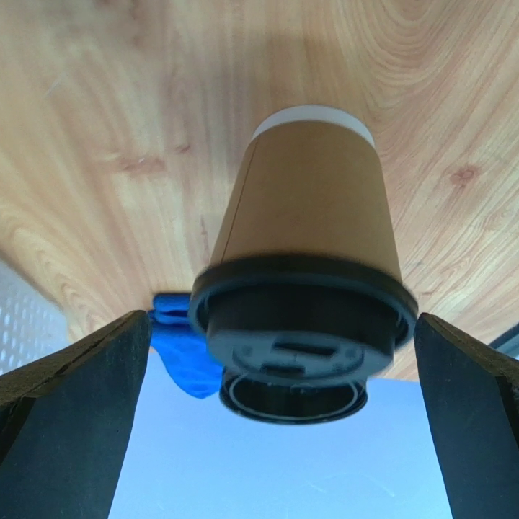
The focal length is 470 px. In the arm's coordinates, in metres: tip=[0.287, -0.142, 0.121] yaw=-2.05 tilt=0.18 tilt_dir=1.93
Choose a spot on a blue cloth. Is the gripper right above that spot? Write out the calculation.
Blue cloth: at (193, 368)
Going straight down, the gripper lands at: (311, 122)
Error right in the image ≈ -0.096 m
Error up in the image ≈ -0.290 m
Image right, in the arm's axes = (cos(yaw), sin(yaw)) = (cos(-2.05), sin(-2.05)) = (-0.461, -0.887)
Image up, in the arm's axes = (-sin(yaw), cos(yaw)) = (0.887, -0.461)
Move = error right * image right + error up * image up = -0.096 * (-0.461, -0.887) + (-0.290) * (0.887, -0.461) = (-0.213, 0.219) m
Target = tip + move = (0.287, -0.142) + (-0.213, 0.219) = (0.074, 0.077) m
Length of the move = sqrt((-0.213)^2 + 0.219^2) = 0.305 m
Lined up (within 0.02 m)? 0.305 >= 0.02, so no
